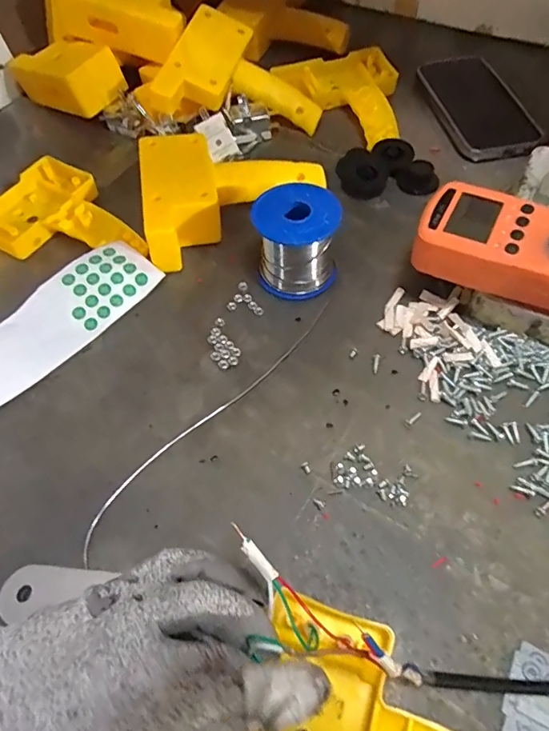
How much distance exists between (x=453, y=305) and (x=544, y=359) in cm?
7.2

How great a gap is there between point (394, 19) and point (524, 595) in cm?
64.6

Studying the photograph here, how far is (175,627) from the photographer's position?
0.189 m

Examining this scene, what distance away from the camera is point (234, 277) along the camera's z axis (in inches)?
14.74

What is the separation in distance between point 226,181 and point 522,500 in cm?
32.4

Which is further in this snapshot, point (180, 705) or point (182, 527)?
point (182, 527)

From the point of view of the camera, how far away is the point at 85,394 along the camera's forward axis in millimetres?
321

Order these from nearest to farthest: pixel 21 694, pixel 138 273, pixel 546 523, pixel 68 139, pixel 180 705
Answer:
pixel 180 705 < pixel 21 694 < pixel 546 523 < pixel 138 273 < pixel 68 139

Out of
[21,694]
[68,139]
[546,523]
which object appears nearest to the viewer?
[21,694]

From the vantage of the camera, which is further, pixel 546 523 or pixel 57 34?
pixel 57 34

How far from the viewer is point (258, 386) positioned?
0.324 m

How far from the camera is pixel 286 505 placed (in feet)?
0.921

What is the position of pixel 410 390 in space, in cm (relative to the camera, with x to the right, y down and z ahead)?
(9.3, 1.7, 31.8)

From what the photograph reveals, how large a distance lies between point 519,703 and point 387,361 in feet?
0.659

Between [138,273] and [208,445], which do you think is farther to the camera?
[138,273]

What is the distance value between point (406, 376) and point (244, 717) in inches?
8.88

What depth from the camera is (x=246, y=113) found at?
456 millimetres

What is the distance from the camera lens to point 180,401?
31.8 centimetres

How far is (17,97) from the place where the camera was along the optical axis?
52.6 centimetres

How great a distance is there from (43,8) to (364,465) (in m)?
0.583

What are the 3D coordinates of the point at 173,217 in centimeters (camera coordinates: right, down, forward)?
(-7.9, -11.5, 36.2)

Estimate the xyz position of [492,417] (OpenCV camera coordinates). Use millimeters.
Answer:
(142, 34, 303)

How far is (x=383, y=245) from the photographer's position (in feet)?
1.303
